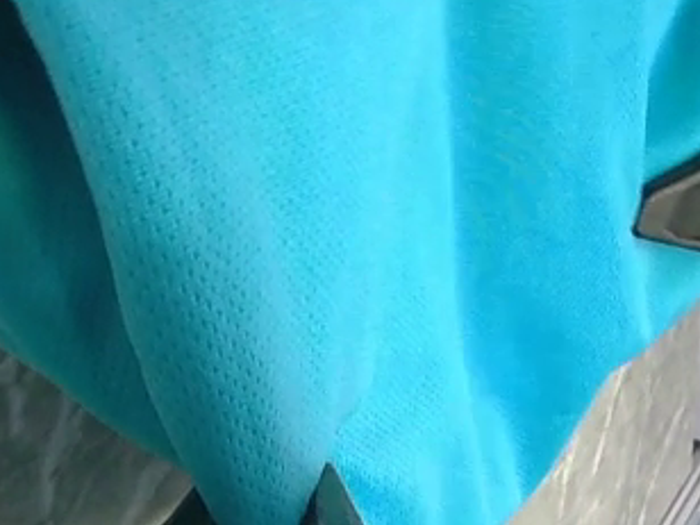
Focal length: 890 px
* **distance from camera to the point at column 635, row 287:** 9.0 inches.
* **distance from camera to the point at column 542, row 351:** 8.8 inches.
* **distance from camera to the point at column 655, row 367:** 23.0 inches.
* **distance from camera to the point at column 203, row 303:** 4.2 inches.
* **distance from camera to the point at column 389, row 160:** 6.3 inches.
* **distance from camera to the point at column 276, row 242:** 4.7 inches.
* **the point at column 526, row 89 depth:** 8.1 inches.
